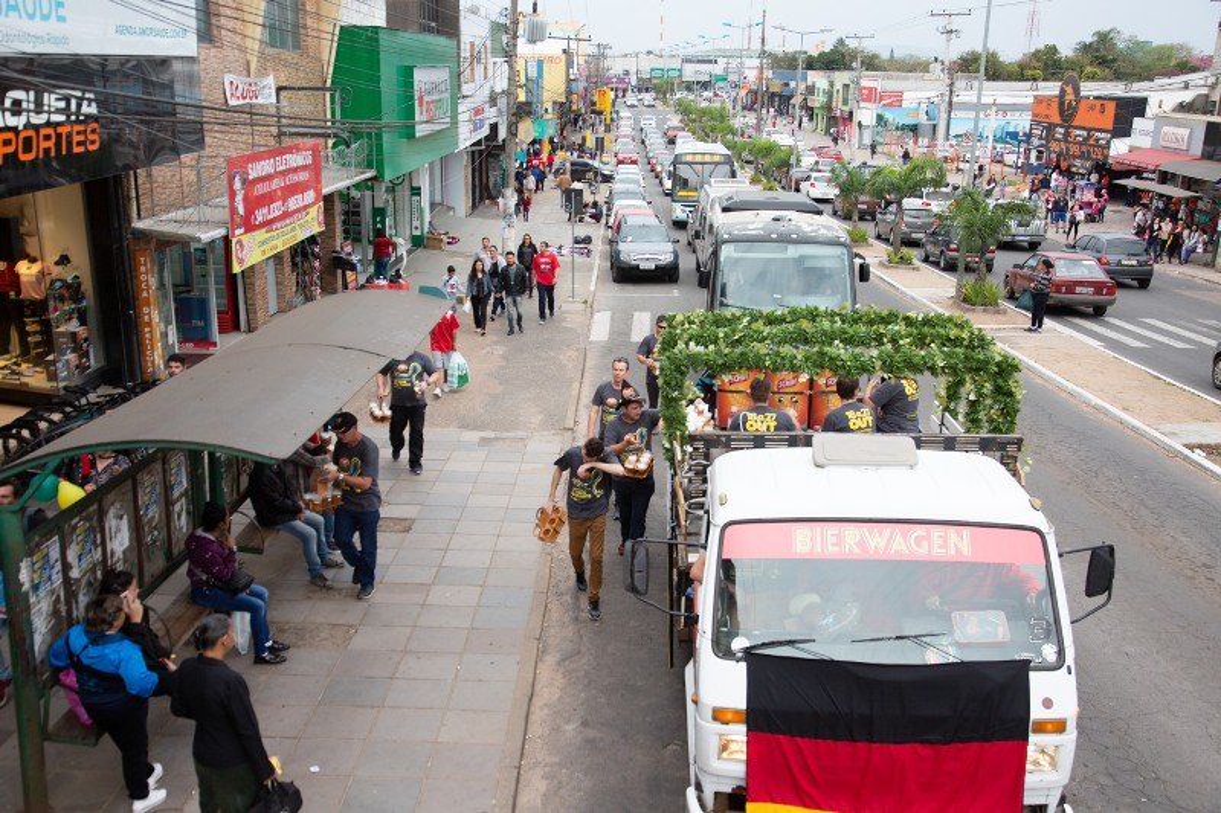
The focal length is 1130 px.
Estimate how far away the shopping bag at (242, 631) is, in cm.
910.2
